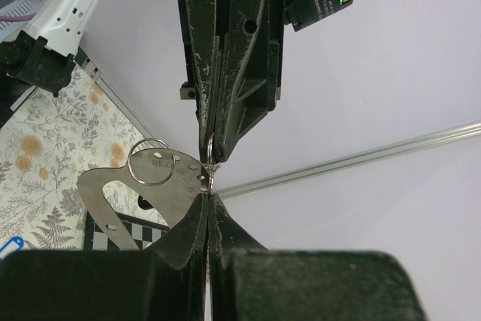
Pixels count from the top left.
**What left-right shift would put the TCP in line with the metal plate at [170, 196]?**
Left: 21mm

